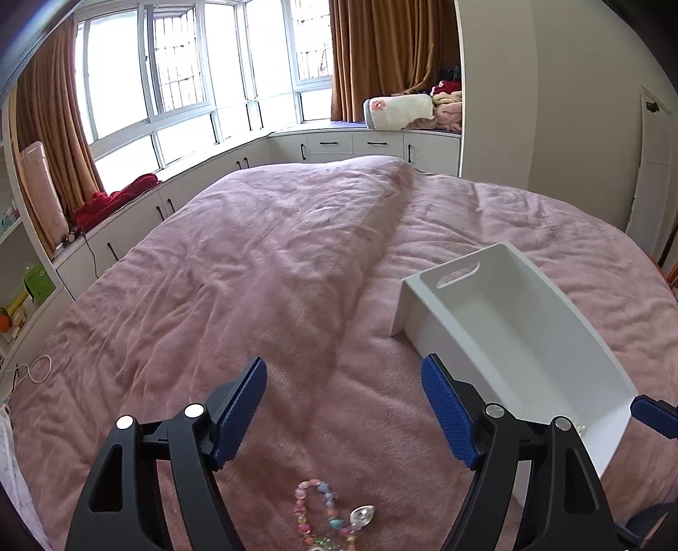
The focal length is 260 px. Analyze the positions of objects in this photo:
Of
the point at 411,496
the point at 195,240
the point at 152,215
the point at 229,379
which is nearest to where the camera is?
the point at 411,496

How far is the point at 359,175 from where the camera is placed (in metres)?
0.65

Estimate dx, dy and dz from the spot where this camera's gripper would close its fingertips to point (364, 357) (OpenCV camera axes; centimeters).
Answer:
(2.8, 4.3, 17.5)

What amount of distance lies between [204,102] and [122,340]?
92.27 inches

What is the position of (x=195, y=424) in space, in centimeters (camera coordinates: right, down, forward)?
(-4.7, 4.2, 6.6)

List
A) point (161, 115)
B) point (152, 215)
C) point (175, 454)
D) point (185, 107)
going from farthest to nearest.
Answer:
point (185, 107)
point (161, 115)
point (152, 215)
point (175, 454)

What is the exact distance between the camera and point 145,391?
11.00 inches

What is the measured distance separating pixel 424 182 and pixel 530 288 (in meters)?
0.55

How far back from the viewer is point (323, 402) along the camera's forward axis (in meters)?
0.27

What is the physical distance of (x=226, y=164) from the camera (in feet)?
4.91

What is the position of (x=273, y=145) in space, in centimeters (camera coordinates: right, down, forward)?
(-54.8, -118.9, 181.5)

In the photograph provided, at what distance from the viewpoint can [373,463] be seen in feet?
0.70

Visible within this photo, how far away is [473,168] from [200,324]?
1383 millimetres

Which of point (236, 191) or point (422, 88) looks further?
point (422, 88)

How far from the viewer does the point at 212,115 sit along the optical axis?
70.82 inches

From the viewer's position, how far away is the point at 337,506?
18.3 cm

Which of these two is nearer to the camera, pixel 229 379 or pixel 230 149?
pixel 229 379

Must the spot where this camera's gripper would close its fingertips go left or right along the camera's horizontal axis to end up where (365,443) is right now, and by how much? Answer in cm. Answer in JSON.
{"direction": "right", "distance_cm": 2.4}

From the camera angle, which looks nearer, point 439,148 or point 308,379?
point 308,379

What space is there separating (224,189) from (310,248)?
651 millimetres

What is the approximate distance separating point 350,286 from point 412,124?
1.50m

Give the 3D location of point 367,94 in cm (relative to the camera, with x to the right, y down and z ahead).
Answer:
(20.4, -159.2, 163.9)

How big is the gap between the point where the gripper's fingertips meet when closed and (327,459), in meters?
0.16

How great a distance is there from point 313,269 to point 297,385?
17.8 centimetres

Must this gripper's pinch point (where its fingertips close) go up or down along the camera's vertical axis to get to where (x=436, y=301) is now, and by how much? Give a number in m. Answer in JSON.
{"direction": "up", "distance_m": 0.027}

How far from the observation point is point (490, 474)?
0.05 m

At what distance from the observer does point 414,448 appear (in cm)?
22.2
